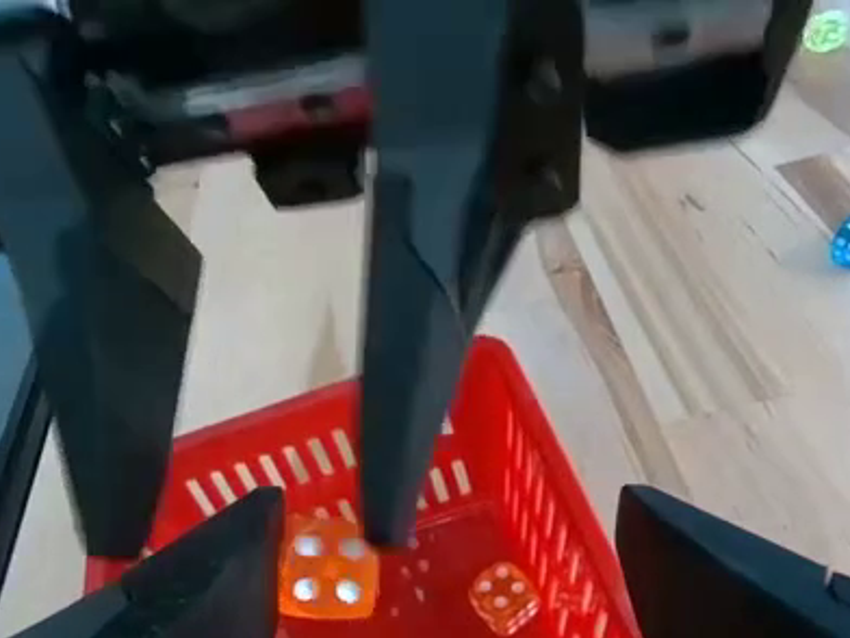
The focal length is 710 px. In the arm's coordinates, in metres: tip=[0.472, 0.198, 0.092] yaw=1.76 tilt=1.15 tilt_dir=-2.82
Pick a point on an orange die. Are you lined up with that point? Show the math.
Orange die: pixel (504, 597)
Spot straight below the gripper: (464, 509)
Gap right in the picture: about -0.005 m (measured in the arm's xy plane; from this camera angle, the point appears right of the landing spot)
Gap up in the picture: about 0.026 m (measured in the arm's xy plane; from this camera angle, the point appears below the landing spot)
Picture right, in the arm's axes = (cos(yaw), sin(yaw)) = (cos(1.76), sin(1.76)) = (-0.188, 0.982)
Picture up, in the arm's axes = (-sin(yaw), cos(yaw)) = (-0.982, -0.188)
Move = gap right * picture right + gap up * picture up = -0.005 * (-0.188, 0.982) + 0.026 * (-0.982, -0.188) = (-0.025, -0.010) m
Goal = tip + move = (0.472, 0.198) + (-0.025, -0.010) = (0.447, 0.188) m
Length of the move = sqrt((-0.025)^2 + (-0.010)^2) = 0.027 m
Lined up (within 0.02 m)? 0.027 >= 0.02, so no
